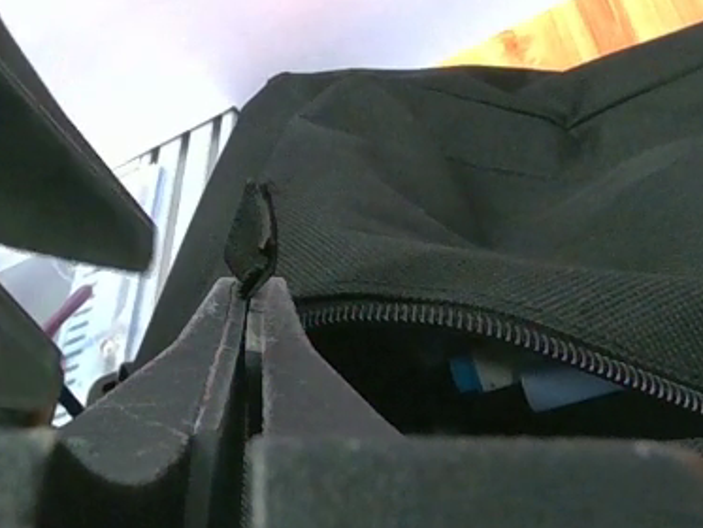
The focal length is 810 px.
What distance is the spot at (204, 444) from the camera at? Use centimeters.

About 7.7 centimeters.

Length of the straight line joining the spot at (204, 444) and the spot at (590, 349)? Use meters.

0.106 meters or so.

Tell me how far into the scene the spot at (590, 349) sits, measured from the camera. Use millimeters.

Roughly 164 millimeters.

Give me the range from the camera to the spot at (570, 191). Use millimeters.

The spot at (570, 191) sits about 292 millimeters away.

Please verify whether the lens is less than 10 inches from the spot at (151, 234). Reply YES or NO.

YES

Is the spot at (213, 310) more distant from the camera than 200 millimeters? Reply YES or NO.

NO

